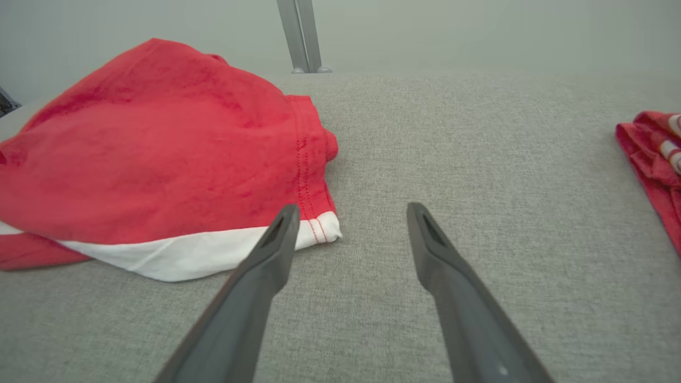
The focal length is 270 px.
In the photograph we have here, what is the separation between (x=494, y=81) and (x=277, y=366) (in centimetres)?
32.7

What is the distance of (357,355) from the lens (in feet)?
0.42

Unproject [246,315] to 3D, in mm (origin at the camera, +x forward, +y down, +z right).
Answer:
(65, 30, -23)

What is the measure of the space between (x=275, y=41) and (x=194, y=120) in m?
0.55

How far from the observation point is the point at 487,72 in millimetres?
304

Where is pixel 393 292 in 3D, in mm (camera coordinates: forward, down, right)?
(144, 54, 29)

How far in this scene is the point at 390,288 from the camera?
0.478 feet

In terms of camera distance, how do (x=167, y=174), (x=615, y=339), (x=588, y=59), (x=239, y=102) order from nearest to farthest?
(x=615, y=339)
(x=167, y=174)
(x=239, y=102)
(x=588, y=59)

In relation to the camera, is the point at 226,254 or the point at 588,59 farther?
the point at 588,59

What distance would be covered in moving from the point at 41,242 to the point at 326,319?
0.20 meters

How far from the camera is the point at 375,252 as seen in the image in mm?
159

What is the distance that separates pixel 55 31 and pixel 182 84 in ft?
2.84

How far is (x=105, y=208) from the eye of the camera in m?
0.16

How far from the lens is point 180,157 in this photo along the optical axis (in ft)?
0.54

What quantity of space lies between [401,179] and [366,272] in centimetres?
7.5

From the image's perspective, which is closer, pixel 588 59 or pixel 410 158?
pixel 410 158

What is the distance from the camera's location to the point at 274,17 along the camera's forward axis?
1.942ft

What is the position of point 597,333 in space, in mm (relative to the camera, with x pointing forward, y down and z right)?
(123, 69, 124)

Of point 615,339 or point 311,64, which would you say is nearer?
point 615,339

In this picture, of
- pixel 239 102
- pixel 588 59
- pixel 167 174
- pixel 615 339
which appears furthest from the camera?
pixel 588 59

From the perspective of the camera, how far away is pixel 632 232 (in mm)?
153

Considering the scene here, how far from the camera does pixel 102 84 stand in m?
0.20

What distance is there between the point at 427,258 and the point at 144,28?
0.87 meters
